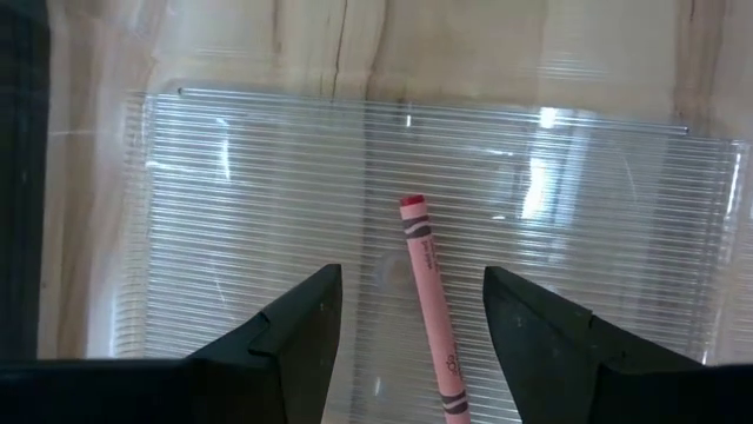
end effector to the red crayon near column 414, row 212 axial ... 2.3 centimetres
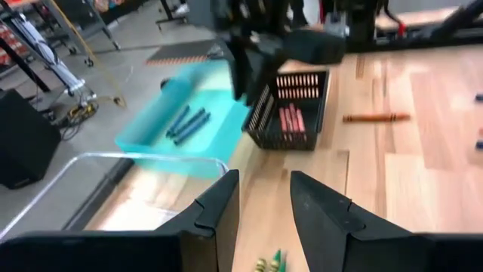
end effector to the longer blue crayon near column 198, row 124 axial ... 35.9 centimetres
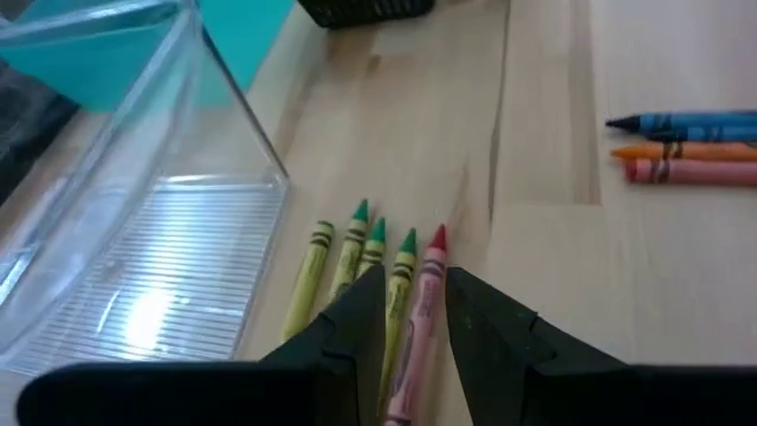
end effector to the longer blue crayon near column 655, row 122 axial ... 7.2 centimetres
